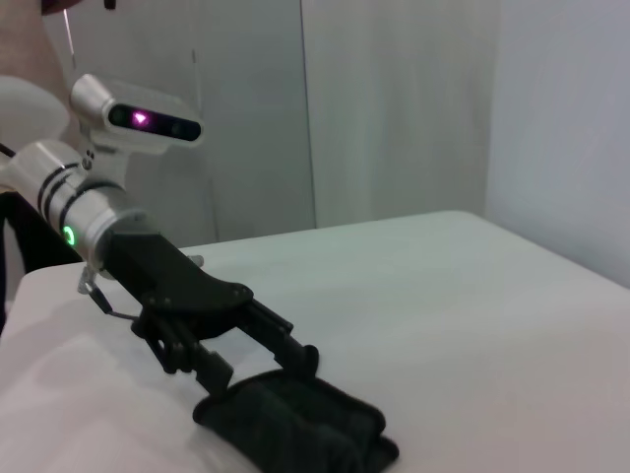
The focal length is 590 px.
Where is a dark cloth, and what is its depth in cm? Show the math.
Location: (293, 426)
Edges: (197, 421), (385, 421)
Size in the image = 385 − 197 = 188 px
True size ≈ 13.2 cm
Depth = focal length × true size ÷ size in the image = 590 × 13.2 ÷ 188 = 41.4 cm
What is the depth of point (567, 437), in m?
0.395
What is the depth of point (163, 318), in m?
0.370
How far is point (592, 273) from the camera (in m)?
0.640
